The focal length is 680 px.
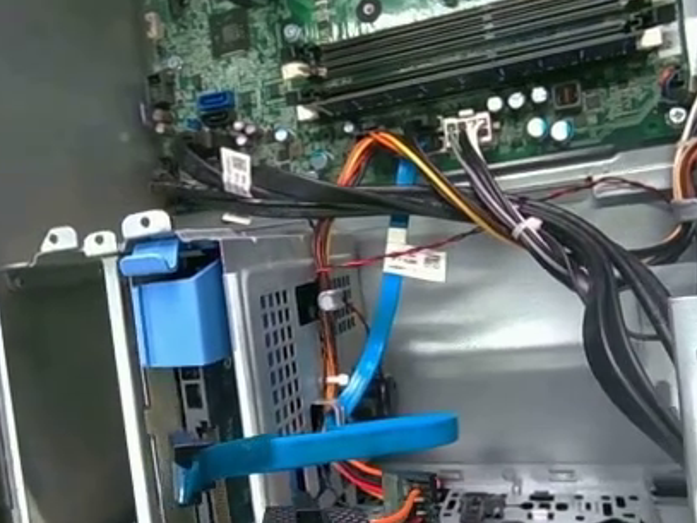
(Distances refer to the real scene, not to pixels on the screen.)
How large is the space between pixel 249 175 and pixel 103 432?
0.416 feet

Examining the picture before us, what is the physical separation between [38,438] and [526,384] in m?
0.22

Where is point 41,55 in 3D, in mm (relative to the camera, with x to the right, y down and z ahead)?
(-123, -83, 262)

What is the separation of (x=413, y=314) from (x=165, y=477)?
166 millimetres

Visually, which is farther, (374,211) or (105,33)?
(105,33)

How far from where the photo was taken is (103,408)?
0.935 feet

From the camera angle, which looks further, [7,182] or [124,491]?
[124,491]

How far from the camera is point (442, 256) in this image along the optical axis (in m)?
0.28

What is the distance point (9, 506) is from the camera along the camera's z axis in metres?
0.21

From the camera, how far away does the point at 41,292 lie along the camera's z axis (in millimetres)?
255

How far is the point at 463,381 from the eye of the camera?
13.24 inches

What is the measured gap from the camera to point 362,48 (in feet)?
1.04

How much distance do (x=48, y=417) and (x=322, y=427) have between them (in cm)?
10.5

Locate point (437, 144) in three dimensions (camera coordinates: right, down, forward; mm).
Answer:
(38, -50, 303)

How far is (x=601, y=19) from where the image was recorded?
28.8cm

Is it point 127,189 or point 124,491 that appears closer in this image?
point 124,491

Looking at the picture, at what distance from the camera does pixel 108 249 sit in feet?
0.67
